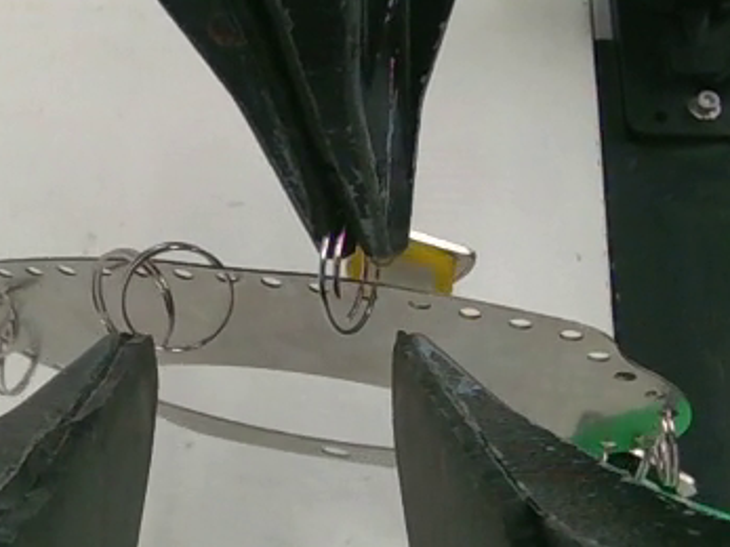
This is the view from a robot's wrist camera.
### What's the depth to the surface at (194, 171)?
around 43.6 centimeters

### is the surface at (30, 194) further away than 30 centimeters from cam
yes

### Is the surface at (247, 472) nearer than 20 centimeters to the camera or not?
no

